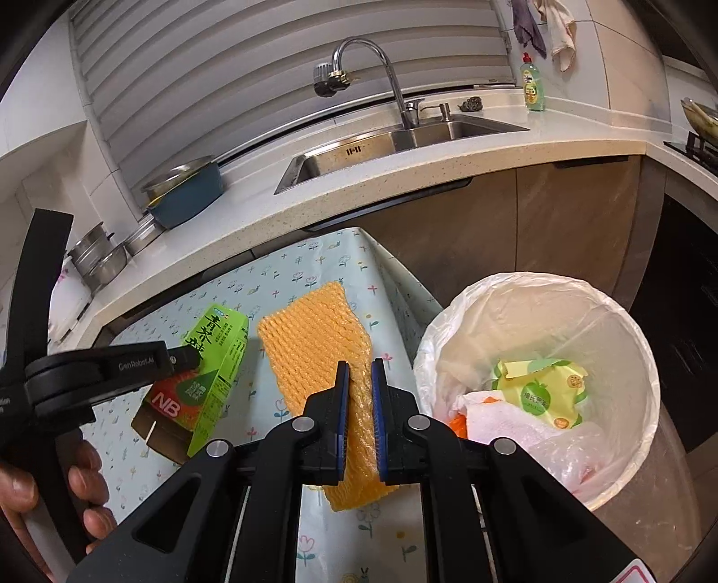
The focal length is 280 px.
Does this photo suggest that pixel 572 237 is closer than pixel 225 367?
No

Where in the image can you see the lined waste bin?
[619,314]

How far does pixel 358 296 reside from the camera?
0.301m

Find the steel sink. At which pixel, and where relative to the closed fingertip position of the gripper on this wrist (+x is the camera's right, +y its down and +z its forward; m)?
[404, 139], offset (0.136, -0.551, 0.640)

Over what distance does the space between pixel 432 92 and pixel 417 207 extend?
0.717 meters

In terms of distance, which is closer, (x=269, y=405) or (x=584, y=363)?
(x=269, y=405)

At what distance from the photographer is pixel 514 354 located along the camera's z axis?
1.086ft

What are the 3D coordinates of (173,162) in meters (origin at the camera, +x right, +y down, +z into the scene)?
(-0.729, -0.544, 0.804)

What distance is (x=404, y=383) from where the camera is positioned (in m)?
0.211

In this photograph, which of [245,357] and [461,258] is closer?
[245,357]

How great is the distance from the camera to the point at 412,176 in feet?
1.309

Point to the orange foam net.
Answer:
(313, 350)

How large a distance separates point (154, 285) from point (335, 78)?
612 mm

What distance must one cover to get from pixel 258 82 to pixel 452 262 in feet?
2.872

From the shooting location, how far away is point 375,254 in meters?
0.417

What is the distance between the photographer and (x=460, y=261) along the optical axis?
537 mm

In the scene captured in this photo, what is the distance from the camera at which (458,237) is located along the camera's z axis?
50.0cm

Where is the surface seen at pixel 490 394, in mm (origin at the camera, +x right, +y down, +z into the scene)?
(161, 116, 306)

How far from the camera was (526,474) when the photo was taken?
50mm

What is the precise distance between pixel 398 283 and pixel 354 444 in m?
0.423
